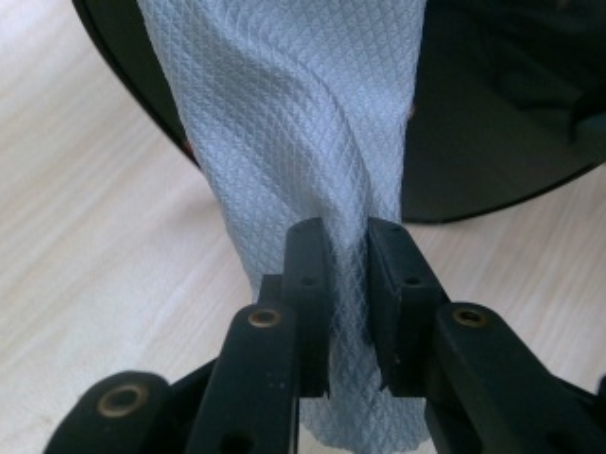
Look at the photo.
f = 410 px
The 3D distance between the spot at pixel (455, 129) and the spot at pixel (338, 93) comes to 8.2 centimetres.
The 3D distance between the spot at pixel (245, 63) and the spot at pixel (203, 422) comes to 7.2 centimetres.
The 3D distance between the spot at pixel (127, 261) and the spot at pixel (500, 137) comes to 17.6 centimetres.
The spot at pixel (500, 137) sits 16.4 centimetres from the camera.
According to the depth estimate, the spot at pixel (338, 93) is 9.9 centimetres from the camera.
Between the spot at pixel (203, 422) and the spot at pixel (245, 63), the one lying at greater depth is the spot at pixel (245, 63).
